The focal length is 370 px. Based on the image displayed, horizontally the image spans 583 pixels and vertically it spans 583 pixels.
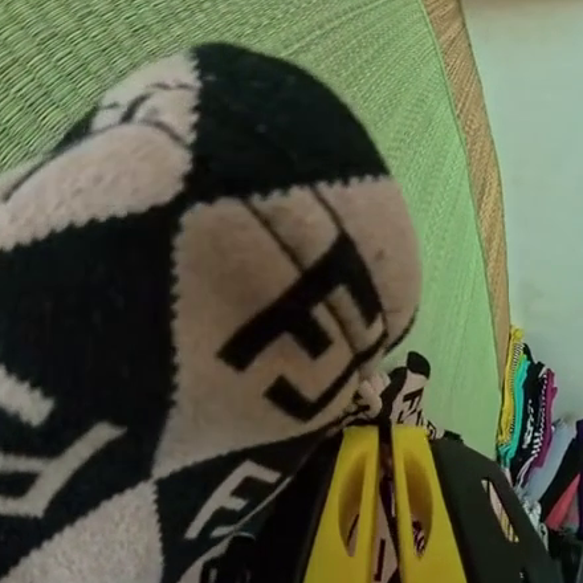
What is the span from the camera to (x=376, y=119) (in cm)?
29.5

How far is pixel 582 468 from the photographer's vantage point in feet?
3.343

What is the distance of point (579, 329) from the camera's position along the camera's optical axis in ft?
3.226

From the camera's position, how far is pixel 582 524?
0.912m

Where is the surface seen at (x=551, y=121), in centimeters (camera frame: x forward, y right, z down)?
(66.2, 49.9, -41.5)

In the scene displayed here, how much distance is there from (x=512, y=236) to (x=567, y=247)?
0.155m

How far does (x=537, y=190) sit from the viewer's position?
789mm

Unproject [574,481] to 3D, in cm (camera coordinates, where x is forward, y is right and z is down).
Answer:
(98.3, 105.6, 64.1)

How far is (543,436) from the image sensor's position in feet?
2.732

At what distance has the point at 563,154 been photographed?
69.3 centimetres

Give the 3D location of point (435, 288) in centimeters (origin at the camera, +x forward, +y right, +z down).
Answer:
(39.2, 15.3, -0.9)

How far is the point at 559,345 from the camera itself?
107.1 cm

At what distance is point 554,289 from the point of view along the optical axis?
94.6cm
